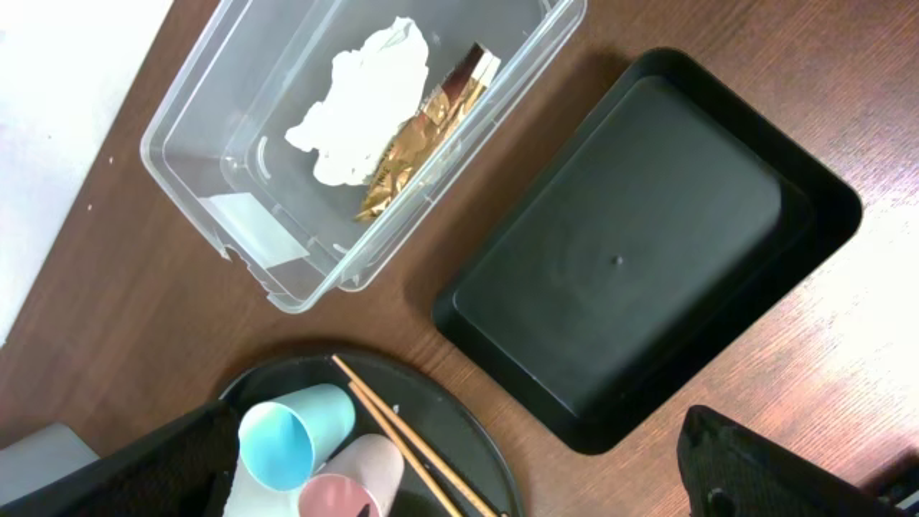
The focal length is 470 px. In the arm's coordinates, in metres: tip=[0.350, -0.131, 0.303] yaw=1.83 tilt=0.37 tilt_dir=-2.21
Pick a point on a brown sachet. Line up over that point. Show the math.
Brown sachet: pixel (448, 105)
Where the gripper would land: (545, 249)
Error right in the picture ~ -0.076 m
Error up in the picture ~ 0.114 m
Picture right, in the arm's axes = (cos(yaw), sin(yaw)) = (cos(1.83), sin(1.83)) = (-0.256, 0.967)
Picture up, in the arm's axes = (-sin(yaw), cos(yaw)) = (-0.967, -0.256)
Move = error right * picture right + error up * picture up = -0.076 * (-0.256, 0.967) + 0.114 * (-0.967, -0.256) = (-0.091, -0.103) m
New position = tip + move = (0.350, -0.131) + (-0.091, -0.103) = (0.259, -0.234) m
Distance to move = sqrt((-0.091)**2 + (-0.103)**2) = 0.137 m
Lined up before moving (within 0.02 m)? 0.137 >= 0.02, so no
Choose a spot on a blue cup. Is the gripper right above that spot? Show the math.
Blue cup: pixel (285, 445)
Where the gripper would land: (545, 249)
Error right in the picture ~ -0.221 m
Error up in the picture ~ -0.180 m
Picture right, in the arm's axes = (cos(yaw), sin(yaw)) = (cos(1.83), sin(1.83)) = (-0.256, 0.967)
Picture up, in the arm's axes = (-sin(yaw), cos(yaw)) = (-0.967, -0.256)
Move = error right * picture right + error up * picture up = -0.221 * (-0.256, 0.967) + (-0.180) * (-0.967, -0.256) = (0.231, -0.168) m
New position = tip + move = (0.350, -0.131) + (0.231, -0.168) = (0.581, -0.299) m
Distance to move = sqrt(0.231**2 + (-0.168)**2) = 0.286 m
Lined up (within 0.02 m)? 0.286 >= 0.02, so no
